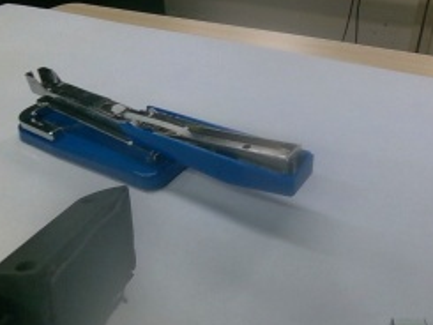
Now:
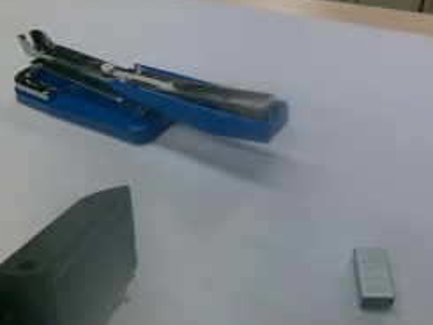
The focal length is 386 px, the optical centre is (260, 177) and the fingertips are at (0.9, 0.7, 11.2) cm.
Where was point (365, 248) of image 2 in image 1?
[404, 319]
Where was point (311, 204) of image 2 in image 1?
[340, 264]
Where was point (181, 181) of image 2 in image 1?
[196, 233]
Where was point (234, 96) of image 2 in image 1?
[255, 144]
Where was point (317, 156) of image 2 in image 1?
[342, 209]
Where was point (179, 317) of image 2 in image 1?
out of view
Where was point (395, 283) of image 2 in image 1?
out of view
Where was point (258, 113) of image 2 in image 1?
[283, 164]
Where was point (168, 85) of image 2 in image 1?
[183, 130]
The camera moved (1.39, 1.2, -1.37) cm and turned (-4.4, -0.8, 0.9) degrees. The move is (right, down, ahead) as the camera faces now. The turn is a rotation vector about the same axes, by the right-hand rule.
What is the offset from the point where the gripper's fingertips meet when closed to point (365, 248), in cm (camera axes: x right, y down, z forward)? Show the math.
In image 1: (404, 319)
Lens distortion: small
With the camera's turn undone = (404, 319) rotated by (4.4, 0.8, -0.9) degrees = (408, 285)
Parallax in x = 408 - 365 = 43 px
Pixels from centre = 408 - 260 = 148 px
Depth = (focal length * move right - pixels from centre * move ahead) / parallax = (386 * 1.39 - 148 * (-1.37)) / 43 = (536.54 - (-202.76)) / 43 = 739.3 / 43 = 17.2 cm
Right of the camera = (x - centre x) * depth / focal length = (365 - 260) * 17.2 / 386 = 4.7 cm
Down from the camera = (y - centre y) * depth / focal length = (248 - 177) * 17.2 / 386 = 3.2 cm
Offset = (right, down, depth) - fingertips = (4.7, 3.2, 17.2) - (0.9, 0.7, 11.2) = (3.8, 2.5, 6.0) cm
Between the fingers? no
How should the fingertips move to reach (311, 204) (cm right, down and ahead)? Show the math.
In image 1: (340, 264)
Lens distortion: small
With the camera's turn undone = (340, 264) rotated by (4.4, 0.8, -0.9) degrees = (346, 232)
Parallax in x = 346 - 311 = 35 px
Pixels from centre = 346 - 260 = 86 px
Depth = (focal length * move right - pixels from centre * move ahead) / parallax = (386 * 1.39 - 86 * (-1.37)) / 35 = (536.54 - (-117.82)) / 35 = 654.36 / 35 = 18.7 cm
Right of the camera = (x - centre x) * depth / focal length = (311 - 260) * 18.7 / 386 = 2.5 cm
Down from the camera = (y - centre y) * depth / focal length = (204 - 177) * 18.7 / 386 = 1.3 cm
Offset = (right, down, depth) - fingertips = (2.5, 1.3, 18.7) - (0.9, 0.7, 11.2) = (1.6, 0.6, 7.5) cm
Between the fingers? no
